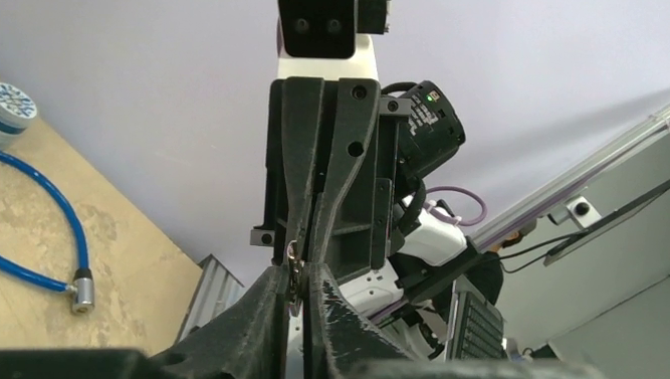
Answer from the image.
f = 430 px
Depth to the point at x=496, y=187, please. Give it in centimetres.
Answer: That's 82.9cm.
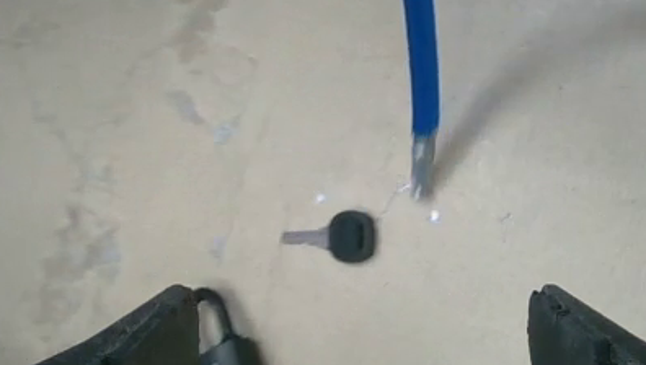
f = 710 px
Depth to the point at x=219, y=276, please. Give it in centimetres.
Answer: That's 42.6cm.
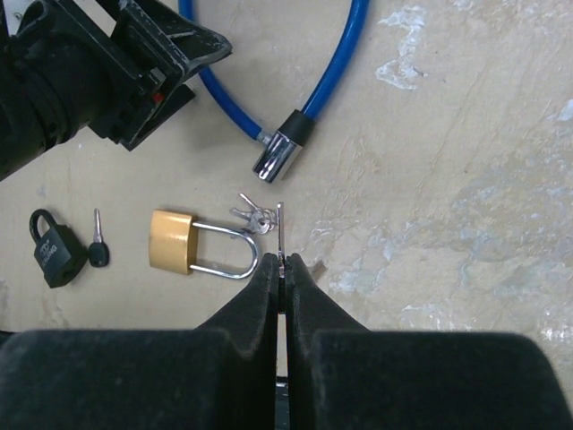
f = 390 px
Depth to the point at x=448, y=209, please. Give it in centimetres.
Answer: That's 27.9cm.
